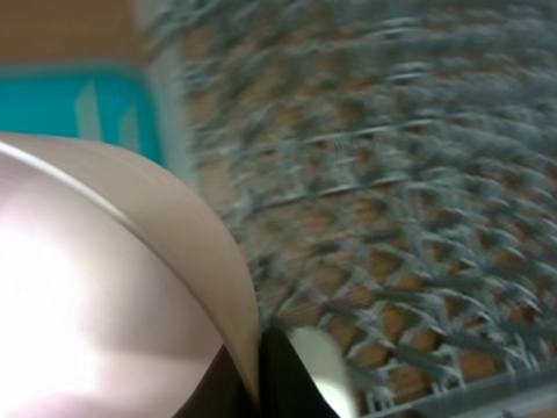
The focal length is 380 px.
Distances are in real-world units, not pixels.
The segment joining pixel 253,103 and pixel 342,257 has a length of 17 cm.
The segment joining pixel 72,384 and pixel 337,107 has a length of 33 cm.
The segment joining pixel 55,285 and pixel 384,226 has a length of 31 cm.
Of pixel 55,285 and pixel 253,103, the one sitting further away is pixel 253,103.
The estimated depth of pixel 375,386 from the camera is 34 cm.
